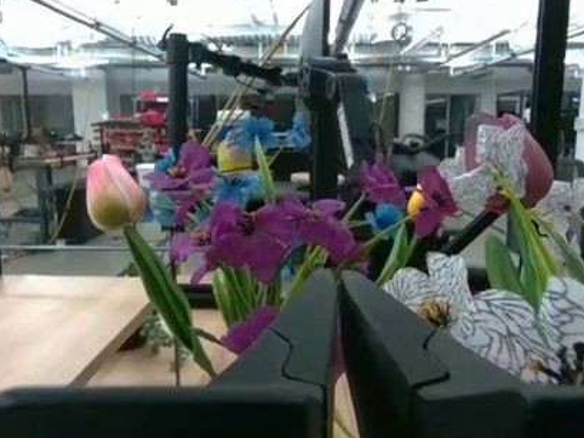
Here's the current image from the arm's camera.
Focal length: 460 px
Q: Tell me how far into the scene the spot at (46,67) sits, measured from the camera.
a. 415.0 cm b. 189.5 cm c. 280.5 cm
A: a.
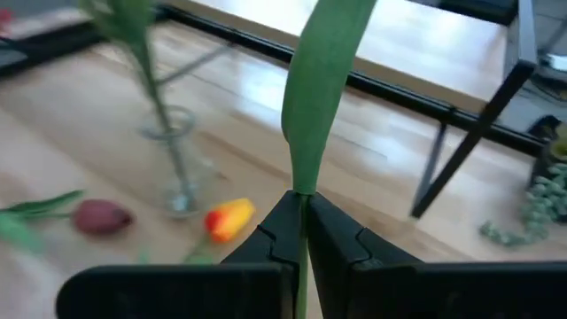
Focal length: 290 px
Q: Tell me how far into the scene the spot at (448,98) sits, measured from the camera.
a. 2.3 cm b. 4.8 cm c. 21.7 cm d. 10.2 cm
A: c.
